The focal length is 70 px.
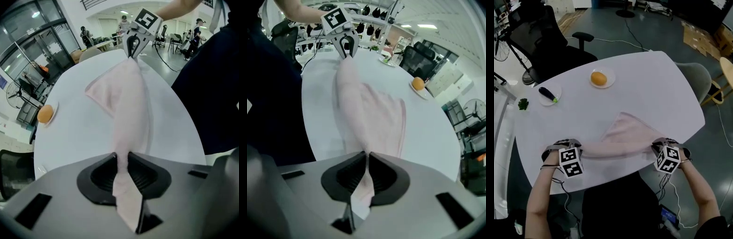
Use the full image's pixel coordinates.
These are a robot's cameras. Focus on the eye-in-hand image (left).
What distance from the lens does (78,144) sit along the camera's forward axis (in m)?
0.18

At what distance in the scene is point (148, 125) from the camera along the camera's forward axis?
0.17 meters

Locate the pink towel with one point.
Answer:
[125, 88]

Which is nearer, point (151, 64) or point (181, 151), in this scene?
point (181, 151)

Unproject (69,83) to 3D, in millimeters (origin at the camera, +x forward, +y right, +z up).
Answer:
(357, -313, 222)

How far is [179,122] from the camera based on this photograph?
153 millimetres

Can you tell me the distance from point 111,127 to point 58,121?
246 mm

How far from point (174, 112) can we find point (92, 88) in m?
0.31

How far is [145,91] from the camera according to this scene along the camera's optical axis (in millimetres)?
212

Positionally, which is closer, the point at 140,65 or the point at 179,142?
the point at 179,142

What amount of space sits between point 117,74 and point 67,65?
4.17 meters

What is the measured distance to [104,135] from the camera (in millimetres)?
179

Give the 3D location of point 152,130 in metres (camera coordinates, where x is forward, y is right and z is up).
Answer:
(0.160, 0.080, -0.028)

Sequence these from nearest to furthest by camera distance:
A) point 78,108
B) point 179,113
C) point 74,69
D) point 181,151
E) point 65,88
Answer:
1. point 181,151
2. point 179,113
3. point 78,108
4. point 65,88
5. point 74,69

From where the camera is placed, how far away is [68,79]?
0.39 meters

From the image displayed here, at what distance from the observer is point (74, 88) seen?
309mm

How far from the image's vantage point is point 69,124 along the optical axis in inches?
8.69

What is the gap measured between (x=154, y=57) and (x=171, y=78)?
1.23m
